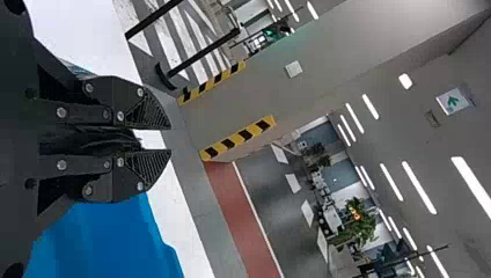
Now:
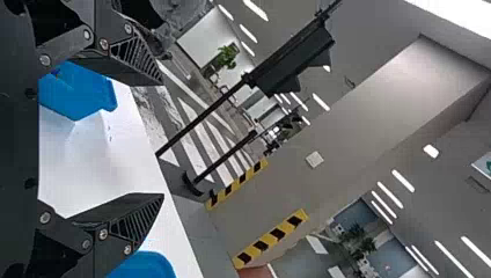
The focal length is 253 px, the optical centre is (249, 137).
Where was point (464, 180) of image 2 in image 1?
[425, 113]
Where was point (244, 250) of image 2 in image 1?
[212, 145]
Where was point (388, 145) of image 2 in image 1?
[368, 65]
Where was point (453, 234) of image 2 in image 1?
[396, 159]
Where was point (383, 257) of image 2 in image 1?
[334, 172]
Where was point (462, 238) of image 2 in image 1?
[403, 162]
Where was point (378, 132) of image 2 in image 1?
[362, 50]
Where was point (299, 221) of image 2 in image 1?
[267, 126]
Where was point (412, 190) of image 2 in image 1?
[377, 117]
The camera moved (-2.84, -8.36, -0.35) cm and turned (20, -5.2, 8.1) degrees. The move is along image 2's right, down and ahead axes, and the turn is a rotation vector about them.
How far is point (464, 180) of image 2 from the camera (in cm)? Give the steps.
Match in image 1: (425, 113)
Lens distortion: small
With the camera's turn undone = (425, 113) rotated by (-20, 5.2, -8.1) degrees = (465, 175)
Parallax in y = 175 - 180 = -5 px, too small to triangulate
Depth by eye ≈ 346.1 cm
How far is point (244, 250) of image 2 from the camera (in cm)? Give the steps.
Match in image 1: (212, 145)
Lens distortion: small
With the camera's turn undone = (212, 145) rotated by (-20, 5.2, -8.1) degrees = (242, 242)
Parallax in y = 242 - 250 = -8 px, too small to triangulate
Depth by eye ≈ 226.2 cm
